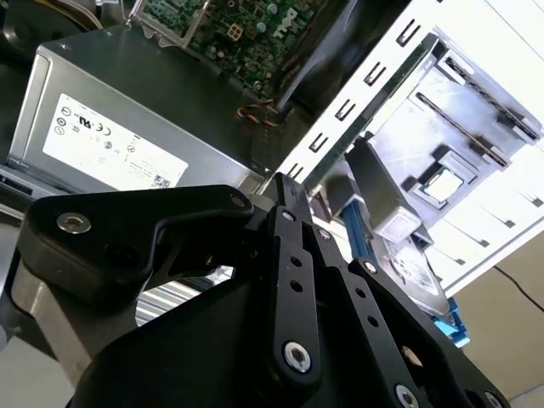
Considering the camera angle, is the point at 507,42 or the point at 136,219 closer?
the point at 136,219

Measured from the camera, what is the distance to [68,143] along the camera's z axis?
0.200m

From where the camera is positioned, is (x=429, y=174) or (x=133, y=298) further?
(x=429, y=174)

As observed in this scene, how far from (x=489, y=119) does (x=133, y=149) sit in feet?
1.137

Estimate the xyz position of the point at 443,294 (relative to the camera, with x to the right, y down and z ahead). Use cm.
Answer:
(16.9, 9.0, 32.8)

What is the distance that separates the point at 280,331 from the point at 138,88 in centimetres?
18.3

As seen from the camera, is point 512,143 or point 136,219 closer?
point 136,219

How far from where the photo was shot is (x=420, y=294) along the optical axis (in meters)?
0.300

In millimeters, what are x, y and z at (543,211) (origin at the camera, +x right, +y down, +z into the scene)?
(346, 10, 422)

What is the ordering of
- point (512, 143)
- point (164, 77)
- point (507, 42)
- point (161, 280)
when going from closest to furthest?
point (161, 280)
point (164, 77)
point (507, 42)
point (512, 143)

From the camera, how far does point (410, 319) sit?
0.097 metres

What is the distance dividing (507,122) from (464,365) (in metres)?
0.338

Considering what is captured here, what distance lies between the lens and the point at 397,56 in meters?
0.160

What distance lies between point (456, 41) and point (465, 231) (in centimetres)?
24.1

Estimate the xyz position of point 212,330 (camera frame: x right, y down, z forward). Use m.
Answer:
(-0.012, 0.026, 0.068)

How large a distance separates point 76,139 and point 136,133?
37 mm

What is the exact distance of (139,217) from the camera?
82 millimetres

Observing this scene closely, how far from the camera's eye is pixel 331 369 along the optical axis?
72 millimetres

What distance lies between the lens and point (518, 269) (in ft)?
5.160

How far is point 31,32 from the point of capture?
0.300 metres

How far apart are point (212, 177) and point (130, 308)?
0.147m

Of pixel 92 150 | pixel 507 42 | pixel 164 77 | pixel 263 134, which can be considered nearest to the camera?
pixel 92 150

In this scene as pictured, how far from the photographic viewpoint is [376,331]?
0.078m
